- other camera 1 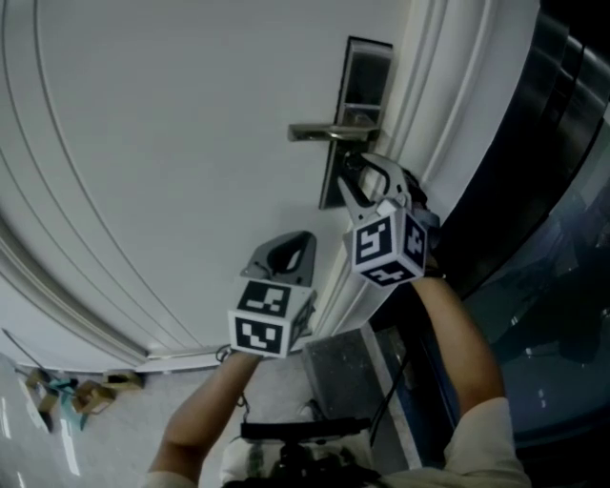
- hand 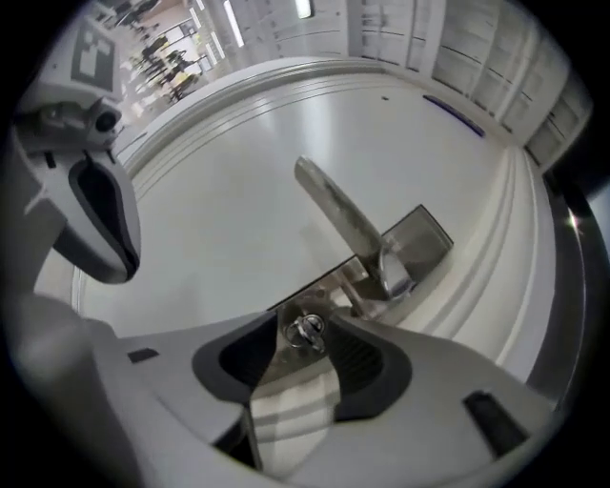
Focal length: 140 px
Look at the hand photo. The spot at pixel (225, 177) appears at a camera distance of 22.0 cm.
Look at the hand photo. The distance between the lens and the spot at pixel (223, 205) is 19.9 cm.
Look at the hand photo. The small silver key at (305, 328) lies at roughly 12.2 cm from the camera.
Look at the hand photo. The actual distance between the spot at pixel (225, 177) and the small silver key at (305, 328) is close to 25.8 cm.
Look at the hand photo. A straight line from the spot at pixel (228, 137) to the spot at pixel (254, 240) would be 29.1 cm long.
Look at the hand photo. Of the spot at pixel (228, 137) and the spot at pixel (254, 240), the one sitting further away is the spot at pixel (228, 137).
